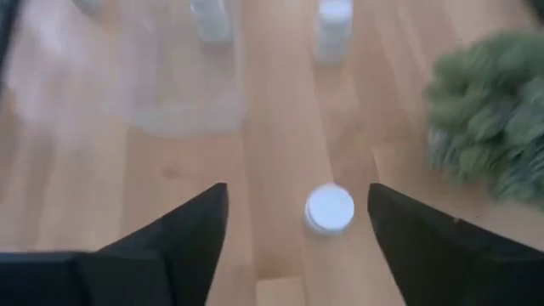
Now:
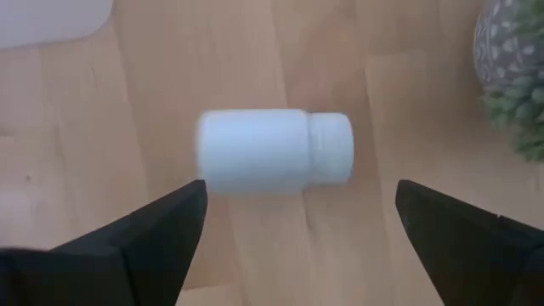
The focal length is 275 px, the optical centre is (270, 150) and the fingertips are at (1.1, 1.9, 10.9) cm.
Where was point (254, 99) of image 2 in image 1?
[313, 169]
